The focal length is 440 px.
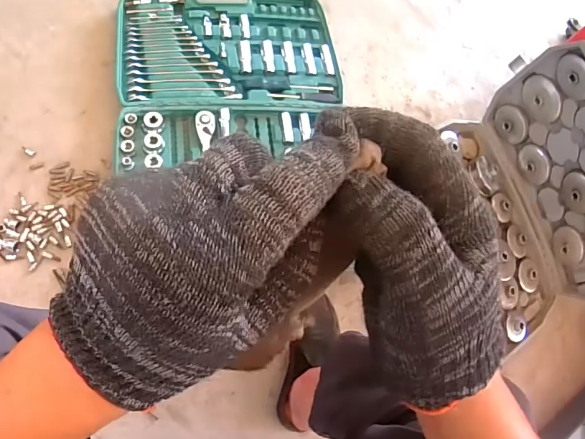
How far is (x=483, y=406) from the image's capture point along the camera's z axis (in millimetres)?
191

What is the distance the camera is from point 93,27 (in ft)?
2.806

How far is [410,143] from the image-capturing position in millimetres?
189

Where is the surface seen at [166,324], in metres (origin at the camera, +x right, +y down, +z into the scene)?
(-0.043, 0.037, 0.146)

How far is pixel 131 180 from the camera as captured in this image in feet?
0.568

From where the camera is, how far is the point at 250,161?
6.67 inches

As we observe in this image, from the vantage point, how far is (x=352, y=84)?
37.82 inches

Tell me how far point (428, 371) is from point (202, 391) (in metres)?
0.639

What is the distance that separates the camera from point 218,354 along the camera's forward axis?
16.3 centimetres

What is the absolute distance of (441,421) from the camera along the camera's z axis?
20.4cm

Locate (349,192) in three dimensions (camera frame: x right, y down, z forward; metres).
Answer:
(0.023, -0.011, 0.177)

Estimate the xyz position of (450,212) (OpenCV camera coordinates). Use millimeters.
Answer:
(70, -4, 184)

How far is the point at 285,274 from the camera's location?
18.1cm
